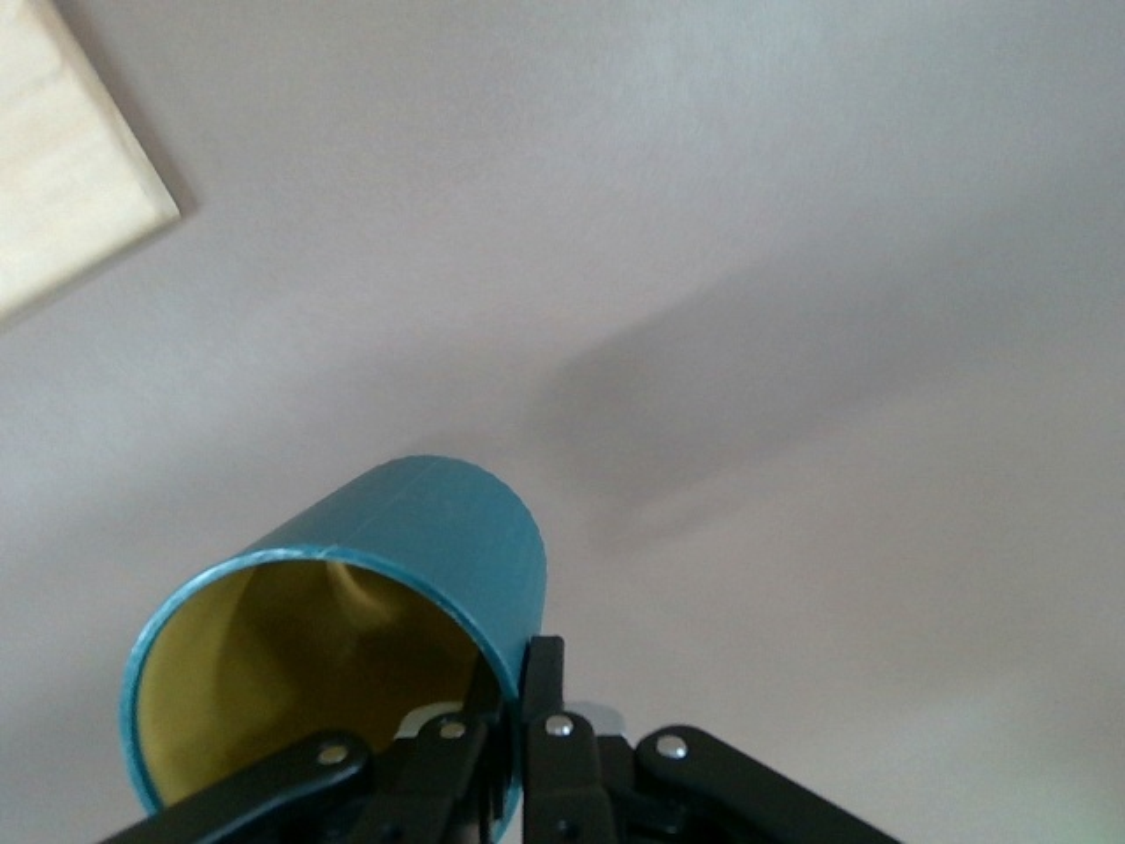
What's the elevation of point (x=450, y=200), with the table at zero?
About 0.0 cm

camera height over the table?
About 30.5 cm

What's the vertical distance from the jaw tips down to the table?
About 16.4 cm

